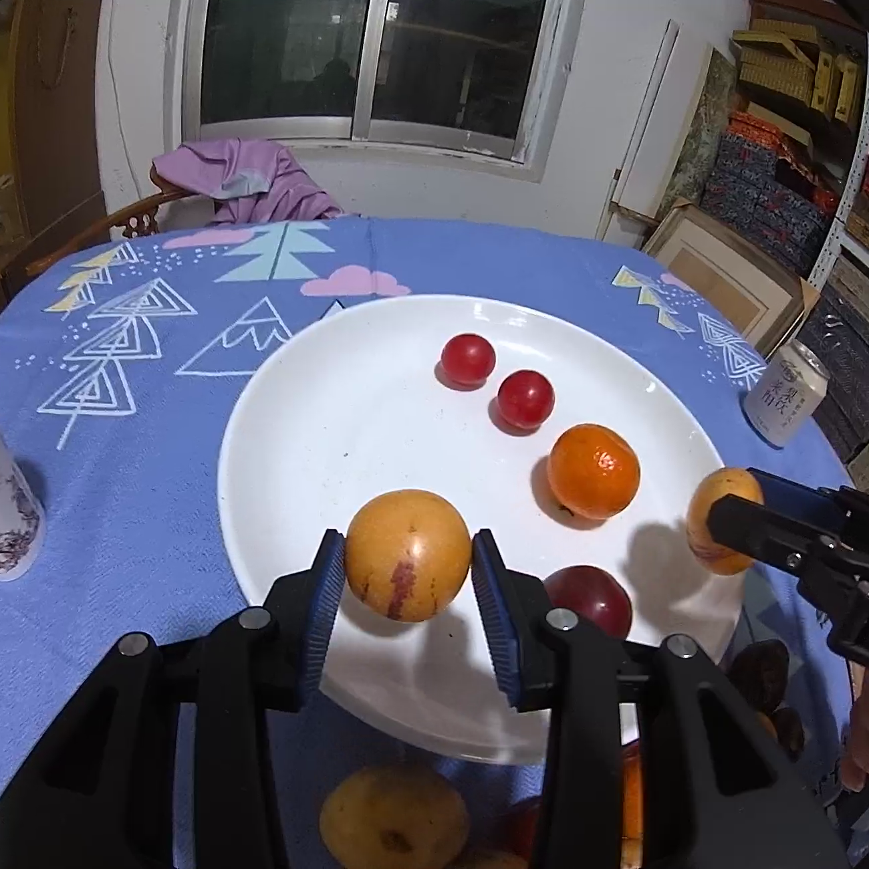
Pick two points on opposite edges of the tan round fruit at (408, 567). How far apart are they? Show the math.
Actual size ≈ 3.9 cm
Opposite edges: (408, 490), (408, 622)
Apparent size = 622 - 490 = 132 px
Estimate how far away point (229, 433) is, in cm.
15.6
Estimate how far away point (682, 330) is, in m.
0.374
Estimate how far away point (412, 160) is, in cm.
102.4
